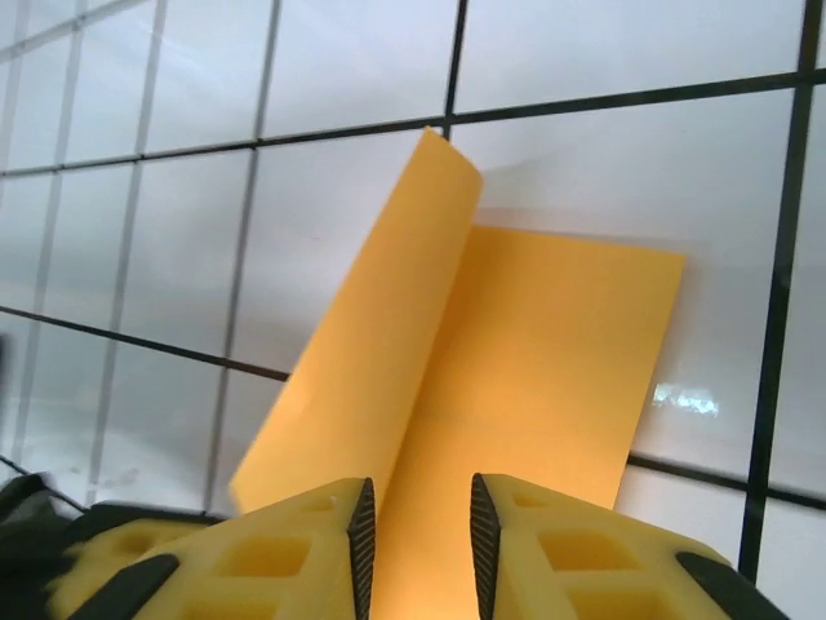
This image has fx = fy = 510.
Question: Is the thin orange paper sheet near (471, 349) still farther away than 5 in along the line the tool tip is pointing? Reply YES or NO.
Answer: NO

Question: Relative to where the hand is now, is the thin orange paper sheet near (471, 349) left or right?
Answer: Right

